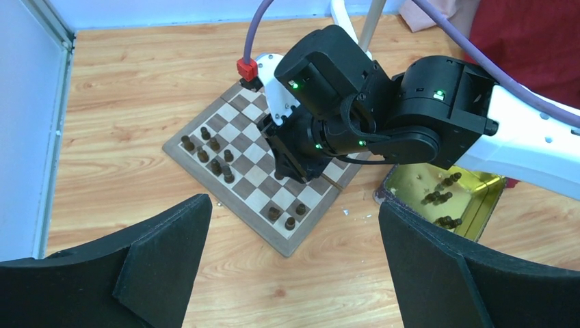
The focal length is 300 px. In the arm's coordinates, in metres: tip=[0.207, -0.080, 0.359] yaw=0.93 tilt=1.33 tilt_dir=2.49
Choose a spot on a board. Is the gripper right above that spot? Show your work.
Board: at (256, 193)
Spot straight below the gripper: (277, 276)
Offset right in the picture ≈ -0.042 m
Offset up in the picture ≈ 0.126 m
Picture right, in the arm's axes = (cos(yaw), sin(yaw)) = (cos(0.93), sin(0.93)) = (0.598, 0.802)
Picture up, in the arm's axes = (-sin(yaw), cos(yaw)) = (-0.802, 0.598)
Move = offset right * picture right + offset up * picture up = -0.042 * (0.598, 0.802) + 0.126 * (-0.802, 0.598) = (-0.126, 0.042) m
New position = tip + move = (0.207, -0.080) + (-0.126, 0.042) = (0.081, -0.038) m
Distance to move = sqrt((-0.126)^2 + 0.042^2) = 0.133 m
Lined up (within 0.02 m)? 0.133 >= 0.02, so no
